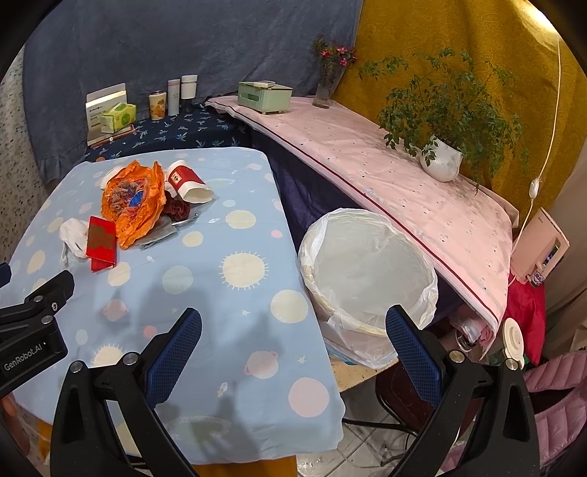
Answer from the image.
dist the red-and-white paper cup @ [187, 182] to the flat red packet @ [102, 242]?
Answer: around 7.0in
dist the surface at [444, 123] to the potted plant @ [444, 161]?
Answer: around 7.0in
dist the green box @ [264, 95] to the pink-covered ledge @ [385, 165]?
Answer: around 19.4in
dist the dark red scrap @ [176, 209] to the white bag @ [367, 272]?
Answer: around 16.1in
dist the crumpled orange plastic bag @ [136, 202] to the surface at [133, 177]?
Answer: around 4.0in
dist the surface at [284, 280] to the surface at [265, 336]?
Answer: around 3.4in
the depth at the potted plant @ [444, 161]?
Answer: around 23.9in
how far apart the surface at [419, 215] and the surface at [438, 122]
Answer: around 18.8in
